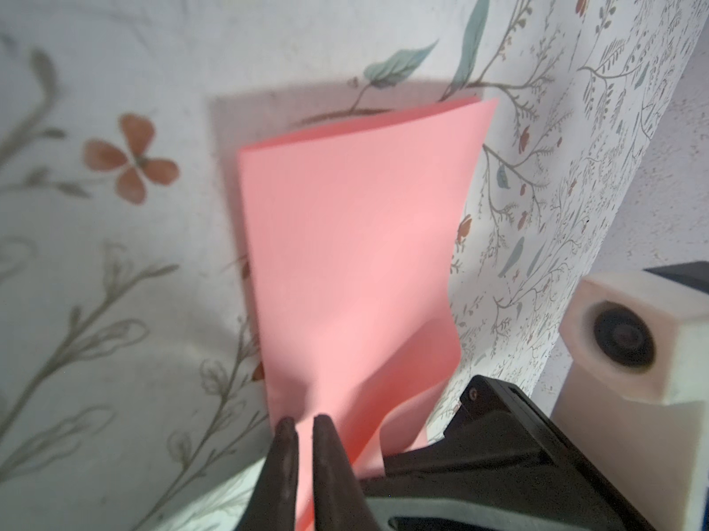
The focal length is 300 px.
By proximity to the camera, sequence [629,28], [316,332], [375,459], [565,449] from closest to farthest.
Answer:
[316,332], [375,459], [565,449], [629,28]

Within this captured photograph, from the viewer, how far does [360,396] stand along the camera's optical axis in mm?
118

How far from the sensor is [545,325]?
43.2 cm

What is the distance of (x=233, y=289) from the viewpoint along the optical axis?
0.207 feet

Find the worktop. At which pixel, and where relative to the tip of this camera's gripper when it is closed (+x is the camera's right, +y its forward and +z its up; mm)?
[46,321], offset (-32, -54, 42)

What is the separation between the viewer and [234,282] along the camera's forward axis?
0.205 feet

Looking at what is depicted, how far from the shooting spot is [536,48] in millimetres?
132

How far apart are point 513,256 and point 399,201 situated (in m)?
0.149

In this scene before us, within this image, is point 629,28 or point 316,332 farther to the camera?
point 629,28

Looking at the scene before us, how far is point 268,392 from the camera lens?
8.1 cm

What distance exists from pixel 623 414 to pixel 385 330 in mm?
90

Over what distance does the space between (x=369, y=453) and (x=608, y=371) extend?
0.283ft

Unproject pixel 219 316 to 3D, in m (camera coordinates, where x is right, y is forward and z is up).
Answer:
(-0.030, 0.062, -0.011)

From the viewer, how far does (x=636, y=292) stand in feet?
0.355

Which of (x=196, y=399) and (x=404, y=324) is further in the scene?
(x=404, y=324)

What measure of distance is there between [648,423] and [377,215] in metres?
0.115

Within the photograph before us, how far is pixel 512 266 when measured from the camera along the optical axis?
220 mm

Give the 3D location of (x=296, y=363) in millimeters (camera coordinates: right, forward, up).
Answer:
(-17, 84, -26)
